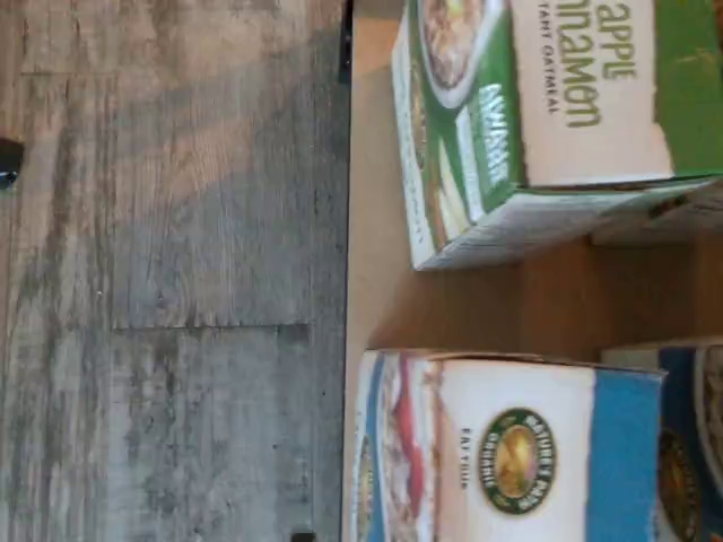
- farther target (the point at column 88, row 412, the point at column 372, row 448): The point at column 88, row 412.
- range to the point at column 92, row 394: 453 mm.
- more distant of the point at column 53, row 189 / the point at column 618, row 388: The point at column 53, row 189.
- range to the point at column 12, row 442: 449 mm.
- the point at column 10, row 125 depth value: 472 mm.
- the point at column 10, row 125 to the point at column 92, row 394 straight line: 193 mm.
